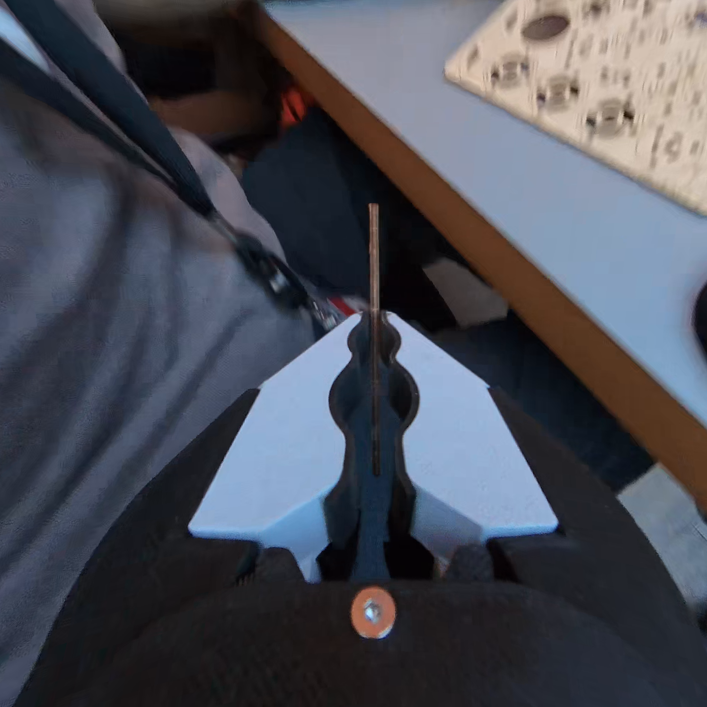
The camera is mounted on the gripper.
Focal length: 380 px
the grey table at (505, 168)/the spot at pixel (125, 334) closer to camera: spot at pixel (125, 334)
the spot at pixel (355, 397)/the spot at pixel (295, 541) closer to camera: spot at pixel (295, 541)
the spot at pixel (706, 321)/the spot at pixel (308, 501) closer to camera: spot at pixel (308, 501)
